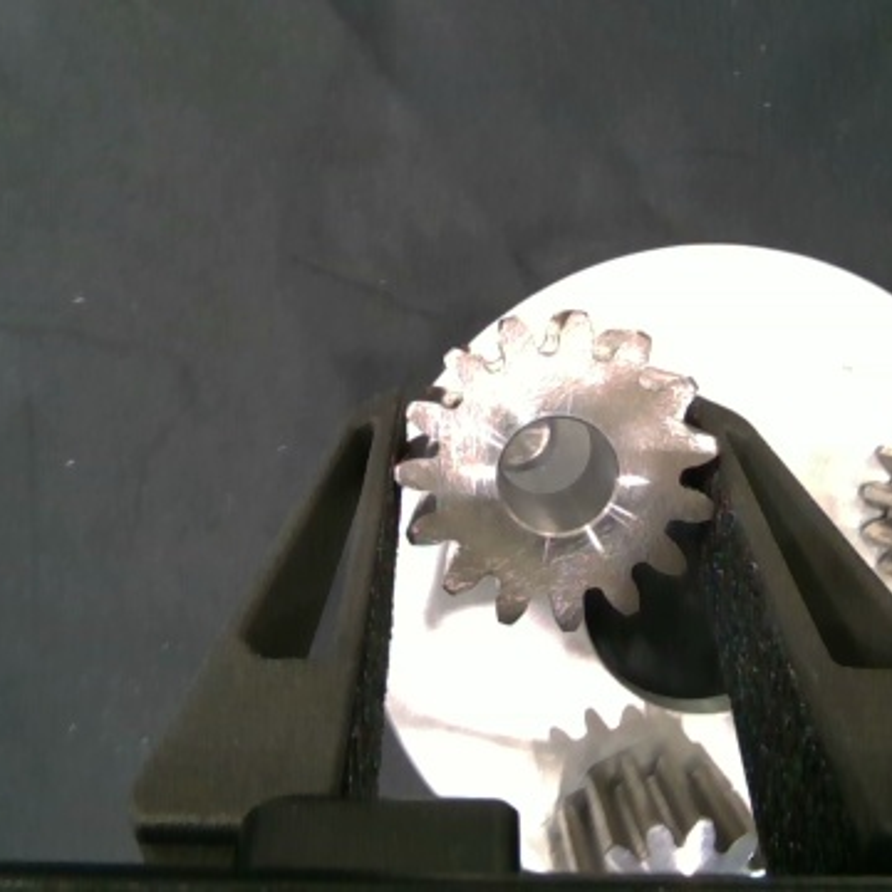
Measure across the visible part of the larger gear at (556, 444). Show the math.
Real size ≈ 3.9 cm
Endpoints: (550, 602), (562, 313)
Size in pixels = √((562 − 550)² + (602 − 313)²) = 289 px
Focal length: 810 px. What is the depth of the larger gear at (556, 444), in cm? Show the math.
Depth = focal length × real size ÷ size in pixels = 810 × 3.9 ÷ 289 = 10.9 cm
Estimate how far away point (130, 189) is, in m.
0.163
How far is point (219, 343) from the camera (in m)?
0.166
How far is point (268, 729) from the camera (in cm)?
6.9
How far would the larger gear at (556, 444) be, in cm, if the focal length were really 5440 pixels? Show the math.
Depth = focal length × real size ÷ size in pixels = 5440 × 3.9 ÷ 289 = 73.4 cm
